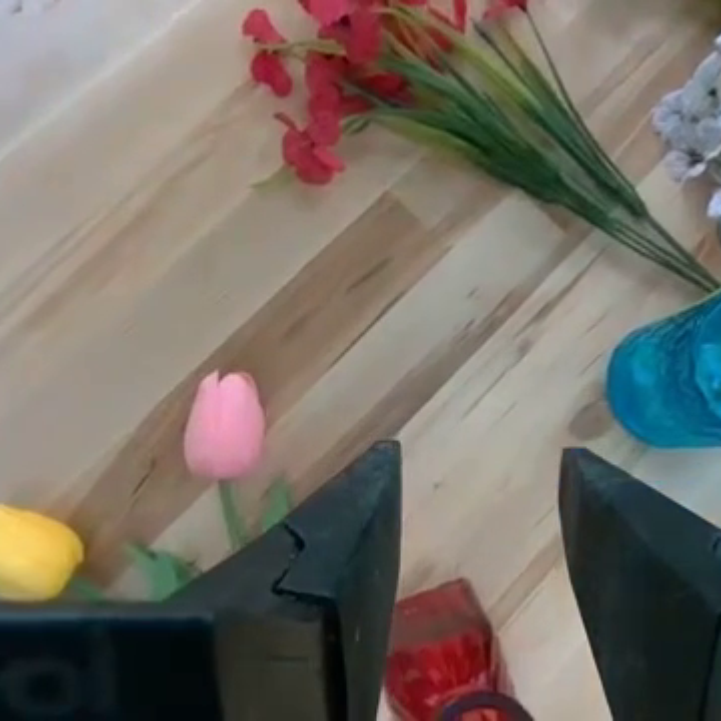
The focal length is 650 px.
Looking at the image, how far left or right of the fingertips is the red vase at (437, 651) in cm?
0.8 cm to the left
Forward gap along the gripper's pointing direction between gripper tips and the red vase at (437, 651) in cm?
~8.3 cm
